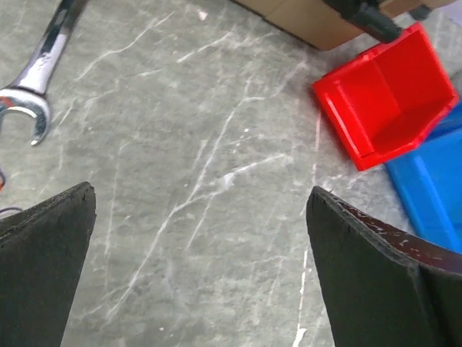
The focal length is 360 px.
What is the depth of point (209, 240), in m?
0.344
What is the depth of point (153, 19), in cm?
36.6
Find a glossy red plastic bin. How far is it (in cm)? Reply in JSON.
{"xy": [387, 95], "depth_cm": 52.6}
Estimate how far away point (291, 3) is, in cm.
39.5
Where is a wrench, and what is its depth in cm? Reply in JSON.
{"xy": [20, 98], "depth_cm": 28.5}
